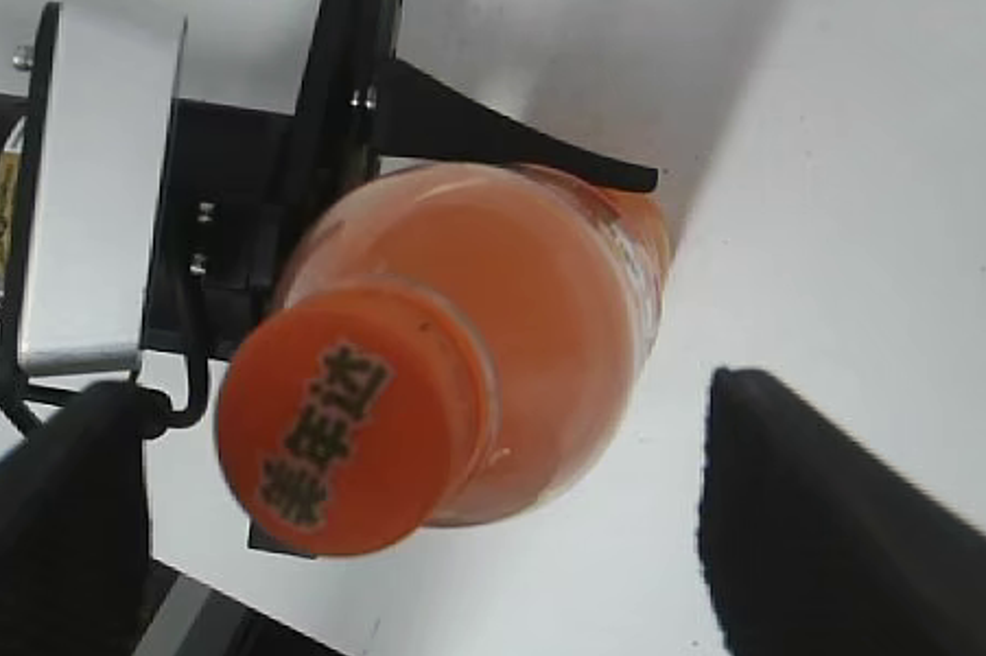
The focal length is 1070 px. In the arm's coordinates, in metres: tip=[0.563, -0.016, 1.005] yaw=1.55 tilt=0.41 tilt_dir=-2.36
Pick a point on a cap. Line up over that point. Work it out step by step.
Cap: pixel (357, 420)
Where the gripper would land: (427, 457)
Offset right in the picture: about -0.007 m
Offset up in the picture: about 0.005 m
Picture right, in the arm's axes = (cos(yaw), sin(yaw)) = (cos(1.55), sin(1.55)) = (0.021, 1.000)
Picture up, in the arm's axes = (-sin(yaw), cos(yaw)) = (-1.000, 0.021)
Move = offset right * picture right + offset up * picture up = -0.007 * (0.021, 1.000) + 0.005 * (-1.000, 0.021) = (-0.005, -0.007) m
Target = tip + move = (0.563, -0.016) + (-0.005, -0.007) = (0.558, -0.023) m
Distance to move = sqrt((-0.005)^2 + (-0.007)^2) = 0.009 m
Lined up to begin with (within 0.02 m)? 0.009 < 0.02, so yes
